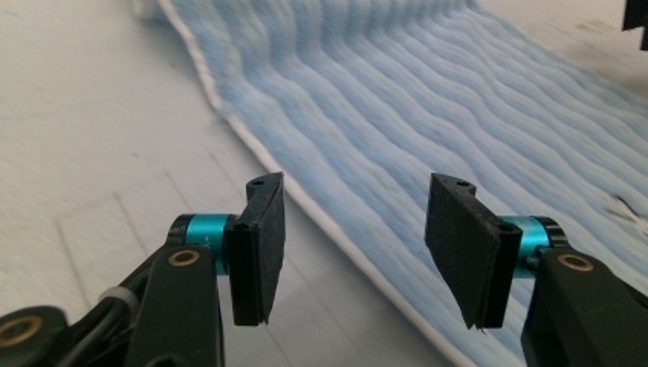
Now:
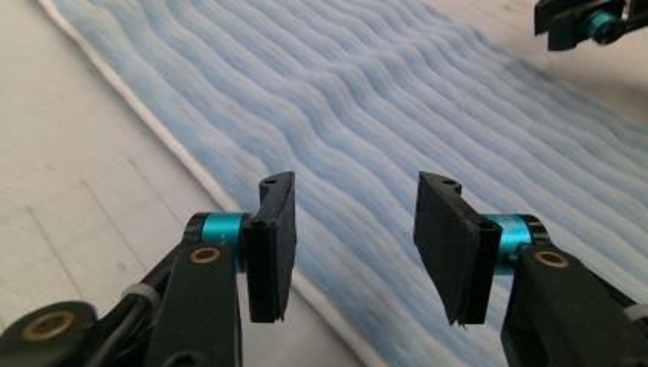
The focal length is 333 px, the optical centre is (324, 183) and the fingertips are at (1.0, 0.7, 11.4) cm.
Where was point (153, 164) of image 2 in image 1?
[233, 160]
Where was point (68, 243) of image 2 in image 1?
[151, 234]
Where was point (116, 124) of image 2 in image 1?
[199, 119]
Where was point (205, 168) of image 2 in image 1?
[284, 169]
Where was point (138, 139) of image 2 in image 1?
[219, 135]
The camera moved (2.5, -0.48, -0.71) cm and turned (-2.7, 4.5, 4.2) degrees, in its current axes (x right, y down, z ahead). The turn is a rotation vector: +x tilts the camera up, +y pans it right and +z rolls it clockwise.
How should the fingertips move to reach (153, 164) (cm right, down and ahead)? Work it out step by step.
Match in image 1: (233, 160)
Lens distortion: small
With the camera's turn undone = (233, 160) rotated by (2.7, -4.5, -4.2) degrees = (202, 151)
Shift in x = 202 - 153 = 49 px
Pixels from centre = 202 - 324 = -122 px
Depth = (focal length * move right - pixels from centre * move ahead) / shift = (333 * 2.5 - (-122) * (-0.71)) / 49 = (832.5 - 86.62) / 49 = 745.88 / 49 = 15.2 cm
Right of the camera = (x - centre x) * depth / focal length = (153 - 324) * 15.2 / 333 = -7.8 cm
Down from the camera = (y - centre y) * depth / focal length = (164 - 183) * 15.2 / 333 = -0.9 cm
Offset = (right, down, depth) - fingertips = (-7.8, -0.9, 15.2) - (1.0, 0.7, 11.4) = (-8.8, -1.6, 3.8) cm
If I closed now, would that point be between the fingertips? no
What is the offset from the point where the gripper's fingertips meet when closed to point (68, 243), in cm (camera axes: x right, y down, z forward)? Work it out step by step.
Match in image 1: (151, 234)
Lens distortion: small
With the camera's turn undone = (151, 234) rotated by (2.7, -4.5, -4.2) degrees = (122, 234)
Shift in x = 122 - 68 = 54 px
Pixels from centre = 122 - 324 = -202 px
Depth = (focal length * move right - pixels from centre * move ahead) / shift = (333 * 2.5 - (-202) * (-0.71)) / 54 = (832.5 - 143.42) / 54 = 689.08 / 54 = 12.8 cm
Right of the camera: about -10.0 cm
Down from the camera: about 2.3 cm
Offset = (right, down, depth) - fingertips = (-10.0, 2.3, 12.8) - (1.0, 0.7, 11.4) = (-11.0, 1.6, 1.4) cm
If I closed now, would that point be between the fingertips? no
